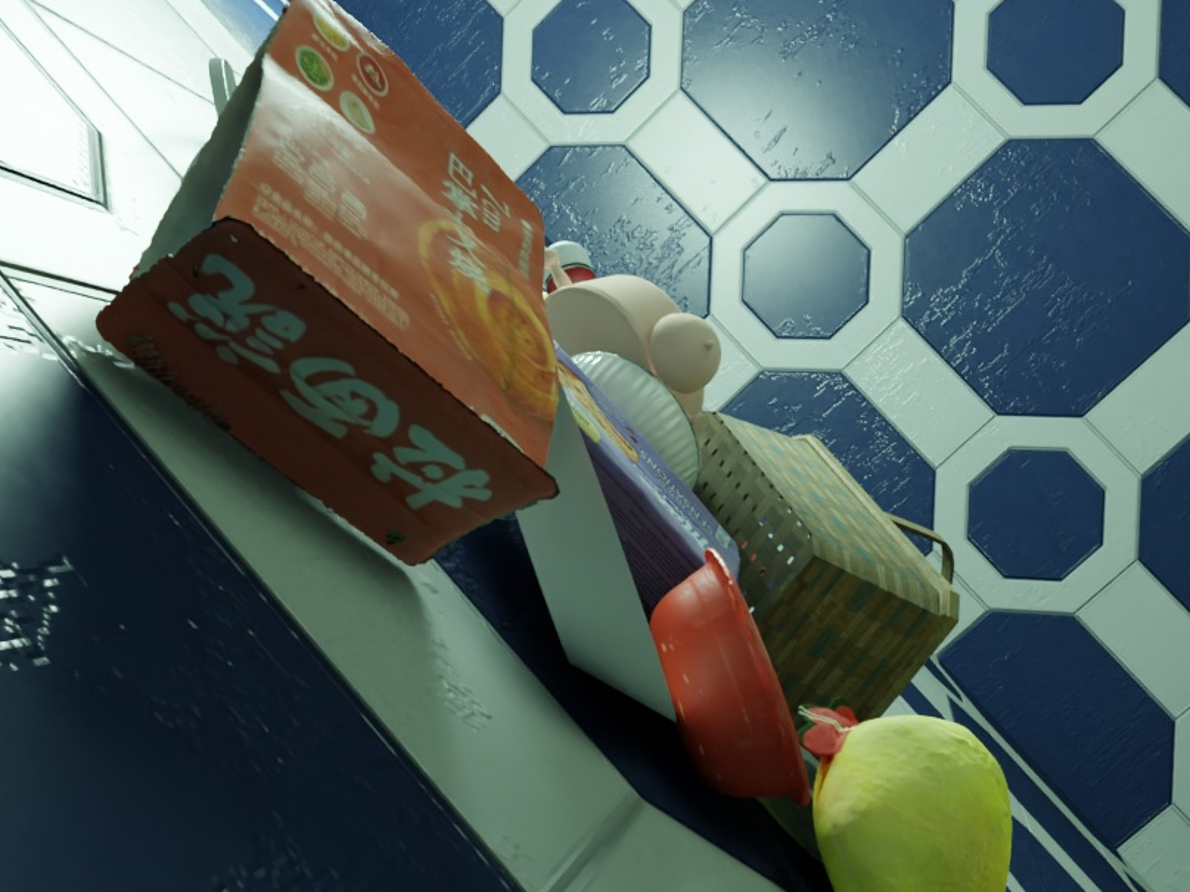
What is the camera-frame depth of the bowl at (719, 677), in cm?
64.8
